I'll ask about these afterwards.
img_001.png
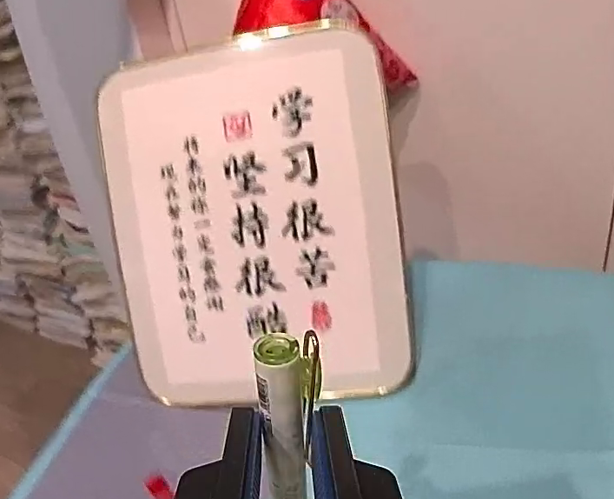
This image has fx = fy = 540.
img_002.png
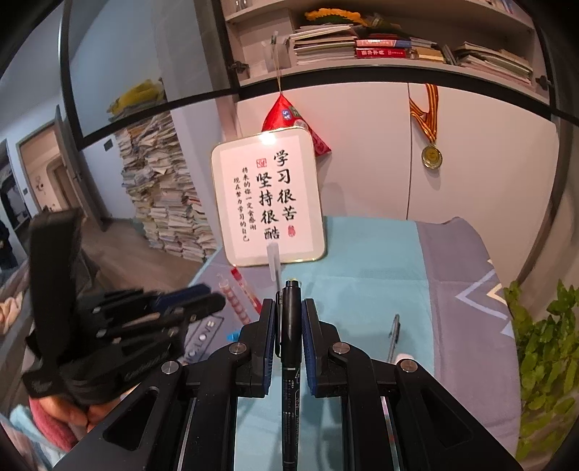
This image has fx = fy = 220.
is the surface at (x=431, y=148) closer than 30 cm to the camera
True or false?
False
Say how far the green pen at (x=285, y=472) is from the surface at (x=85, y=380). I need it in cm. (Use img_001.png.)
119.5 cm
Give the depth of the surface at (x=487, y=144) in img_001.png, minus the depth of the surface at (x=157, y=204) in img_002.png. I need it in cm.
-63.6 cm
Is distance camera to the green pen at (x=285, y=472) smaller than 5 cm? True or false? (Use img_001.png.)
False
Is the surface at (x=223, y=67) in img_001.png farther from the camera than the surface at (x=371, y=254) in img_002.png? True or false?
False
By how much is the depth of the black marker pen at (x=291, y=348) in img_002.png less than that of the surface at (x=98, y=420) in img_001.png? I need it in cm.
26.1 cm
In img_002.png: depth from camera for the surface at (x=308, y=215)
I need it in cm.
38.4 cm
